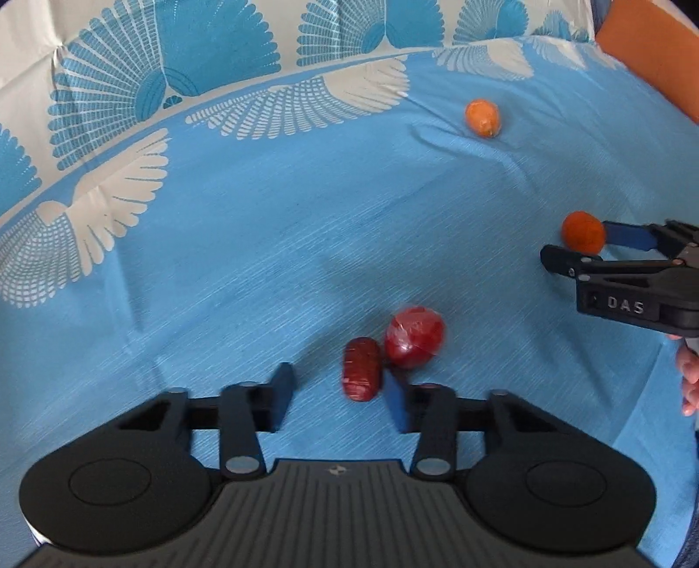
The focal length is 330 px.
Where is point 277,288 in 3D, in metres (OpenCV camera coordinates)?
(-0.038, -0.002, 0.195)

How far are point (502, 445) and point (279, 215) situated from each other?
201 mm

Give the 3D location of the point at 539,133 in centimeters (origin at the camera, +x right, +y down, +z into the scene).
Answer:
(21.8, -17.4, 27.7)

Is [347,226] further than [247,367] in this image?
Yes

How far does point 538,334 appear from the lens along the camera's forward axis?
17.2cm

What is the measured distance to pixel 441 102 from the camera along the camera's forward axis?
11.84 inches

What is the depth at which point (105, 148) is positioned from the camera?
0.26 m

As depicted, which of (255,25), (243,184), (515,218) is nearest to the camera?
(515,218)

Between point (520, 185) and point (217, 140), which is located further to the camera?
point (217, 140)

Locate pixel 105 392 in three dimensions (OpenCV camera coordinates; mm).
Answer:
(-152, 65, 163)

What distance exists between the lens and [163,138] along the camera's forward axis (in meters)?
0.28

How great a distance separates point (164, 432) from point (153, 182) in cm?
26.3

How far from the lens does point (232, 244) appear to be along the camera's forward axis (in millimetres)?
213

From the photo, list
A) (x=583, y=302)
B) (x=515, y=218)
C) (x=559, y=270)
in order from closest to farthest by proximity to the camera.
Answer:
(x=583, y=302) → (x=559, y=270) → (x=515, y=218)

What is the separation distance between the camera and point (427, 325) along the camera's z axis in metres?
0.16

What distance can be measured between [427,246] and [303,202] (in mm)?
93

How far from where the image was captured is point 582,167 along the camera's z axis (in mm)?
250

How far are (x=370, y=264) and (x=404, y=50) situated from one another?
0.40 metres

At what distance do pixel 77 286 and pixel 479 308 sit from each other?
0.30m

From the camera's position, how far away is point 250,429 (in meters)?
0.07

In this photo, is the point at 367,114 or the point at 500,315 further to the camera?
the point at 367,114

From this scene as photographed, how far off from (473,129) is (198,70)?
0.971 ft

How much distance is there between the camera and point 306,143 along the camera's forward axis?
0.870 ft
